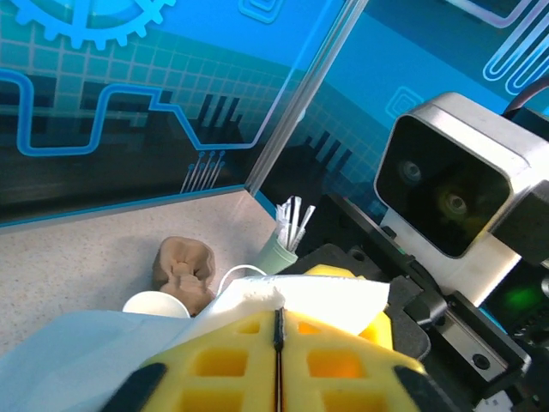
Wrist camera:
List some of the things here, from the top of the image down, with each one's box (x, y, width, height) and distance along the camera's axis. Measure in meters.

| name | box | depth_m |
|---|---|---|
| brown rubber object | [153, 237, 62, 79] | 0.656 |
| white cup | [122, 291, 68, 27] | 0.459 |

